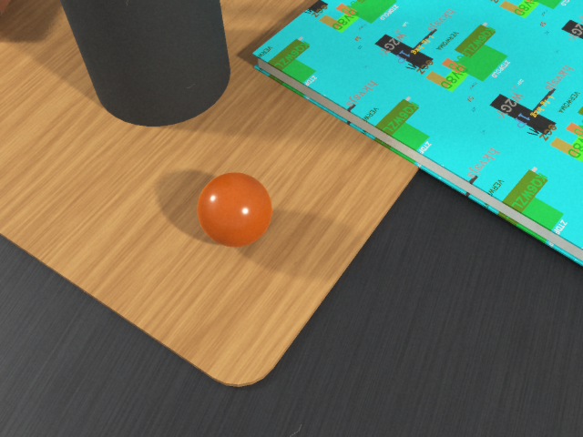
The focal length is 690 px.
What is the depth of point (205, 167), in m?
0.314
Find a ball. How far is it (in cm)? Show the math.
Pixel: (234, 209)
Edge pixels: (208, 183), (261, 236)
Span in pixels = √((261 − 208)² + (236 − 183)²) = 75 px
Actual span ≈ 3.0 cm
Distance = focal length × actual span / span in pixels = 690 × 3.0 / 75 = 27.6 cm
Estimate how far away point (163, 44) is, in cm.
29.0
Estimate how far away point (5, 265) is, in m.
0.292
